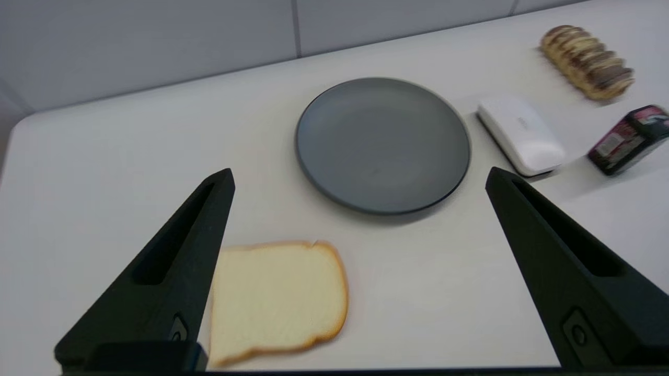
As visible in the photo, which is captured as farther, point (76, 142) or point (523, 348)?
point (76, 142)

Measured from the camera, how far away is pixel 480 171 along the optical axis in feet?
1.438

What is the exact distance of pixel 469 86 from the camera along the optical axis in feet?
1.714

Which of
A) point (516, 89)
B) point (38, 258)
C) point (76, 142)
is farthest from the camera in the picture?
point (516, 89)

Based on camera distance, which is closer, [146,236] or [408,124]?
[146,236]

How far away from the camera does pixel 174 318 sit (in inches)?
2.85

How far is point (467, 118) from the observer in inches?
19.15

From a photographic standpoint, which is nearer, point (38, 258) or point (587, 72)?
point (38, 258)

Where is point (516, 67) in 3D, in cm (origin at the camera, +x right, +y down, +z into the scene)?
(28.8, -20.4, 54.5)

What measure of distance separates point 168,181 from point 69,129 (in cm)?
18.6

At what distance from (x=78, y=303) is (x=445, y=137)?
1.532 feet

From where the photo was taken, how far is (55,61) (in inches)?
17.22

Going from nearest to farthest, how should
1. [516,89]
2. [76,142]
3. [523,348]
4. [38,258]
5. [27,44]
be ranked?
[523,348] → [38,258] → [27,44] → [76,142] → [516,89]

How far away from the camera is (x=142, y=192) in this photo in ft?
1.379

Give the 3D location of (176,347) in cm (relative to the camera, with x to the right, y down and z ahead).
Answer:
(-2.9, 2.8, 6.0)

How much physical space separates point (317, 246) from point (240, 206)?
116 millimetres

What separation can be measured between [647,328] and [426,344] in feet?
0.972

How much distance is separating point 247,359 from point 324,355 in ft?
0.239

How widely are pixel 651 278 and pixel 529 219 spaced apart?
401 millimetres

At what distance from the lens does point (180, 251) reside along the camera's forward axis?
0.265 feet

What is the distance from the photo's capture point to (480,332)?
33.6 centimetres

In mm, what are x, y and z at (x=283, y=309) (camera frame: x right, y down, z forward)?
(-55, 114, 328)

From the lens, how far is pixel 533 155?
1.356 ft
